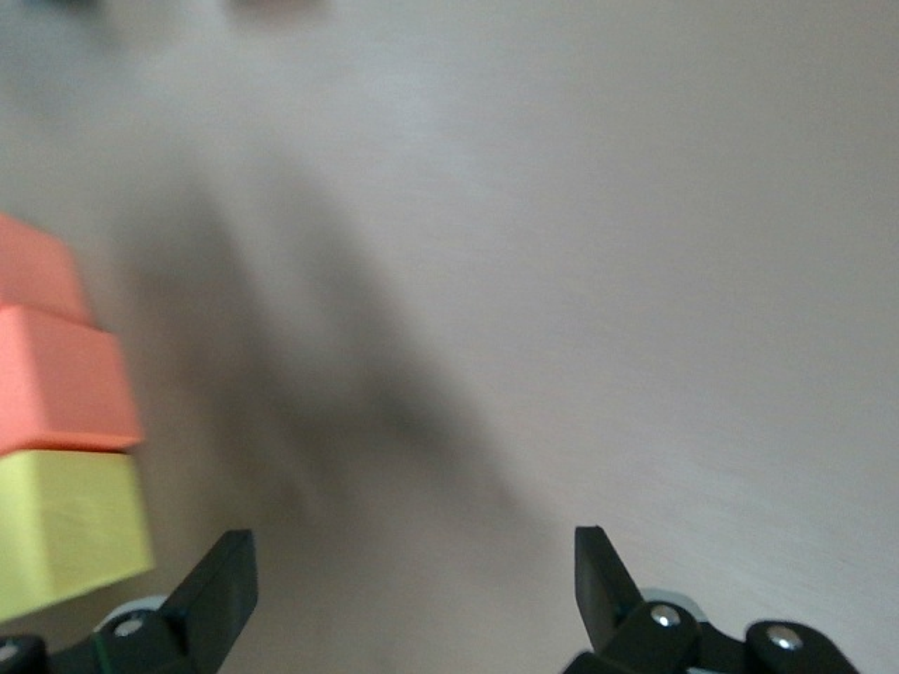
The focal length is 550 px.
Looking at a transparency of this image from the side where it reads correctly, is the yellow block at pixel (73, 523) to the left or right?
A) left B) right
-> A
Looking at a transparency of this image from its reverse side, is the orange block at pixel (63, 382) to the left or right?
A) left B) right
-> B
